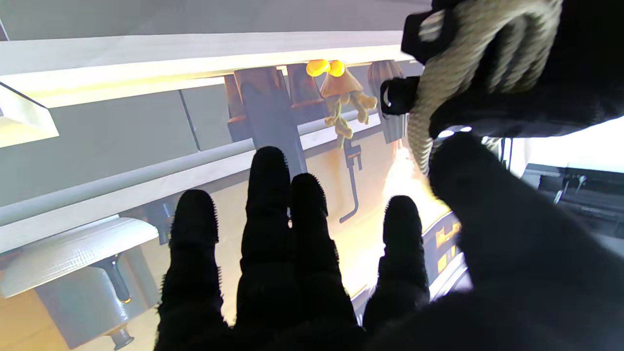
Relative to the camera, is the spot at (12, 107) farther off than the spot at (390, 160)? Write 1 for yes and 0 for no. 0
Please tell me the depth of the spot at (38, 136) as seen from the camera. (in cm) 28.0
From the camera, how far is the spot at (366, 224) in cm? 61.7
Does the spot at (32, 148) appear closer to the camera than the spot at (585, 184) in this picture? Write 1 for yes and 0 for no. 1
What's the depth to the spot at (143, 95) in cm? 33.3
